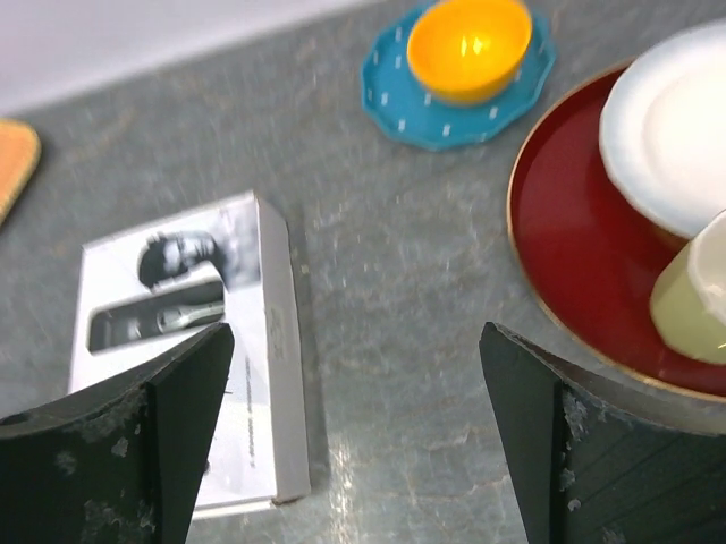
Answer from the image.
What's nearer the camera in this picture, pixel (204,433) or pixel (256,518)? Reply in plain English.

I'd say pixel (204,433).

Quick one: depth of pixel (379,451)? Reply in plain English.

Somewhere near 0.372 meters.

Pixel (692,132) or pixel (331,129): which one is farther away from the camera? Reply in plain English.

My answer is pixel (331,129).

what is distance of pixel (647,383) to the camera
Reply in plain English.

Its depth is about 0.328 meters.

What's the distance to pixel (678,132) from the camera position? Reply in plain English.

It's roughly 0.365 meters from the lens.

